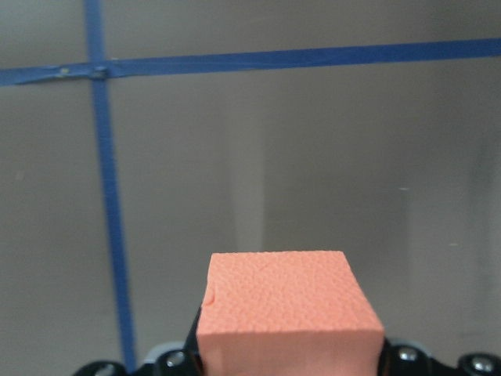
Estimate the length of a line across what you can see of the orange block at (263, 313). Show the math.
Actual span ≈ 5.6 cm
Edges: (201, 313), (374, 313)
Apparent span = 374 - 201 = 173 px
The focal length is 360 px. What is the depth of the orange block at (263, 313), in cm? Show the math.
Depth = focal length × actual span / apparent span = 360 × 5.6 / 173 = 11.7 cm
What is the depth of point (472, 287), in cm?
21.7
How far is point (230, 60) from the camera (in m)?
0.208
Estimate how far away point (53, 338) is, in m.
0.230
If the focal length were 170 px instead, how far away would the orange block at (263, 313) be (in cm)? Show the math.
Depth = focal length × actual span / apparent span = 170 × 5.6 / 173 = 5.5 cm
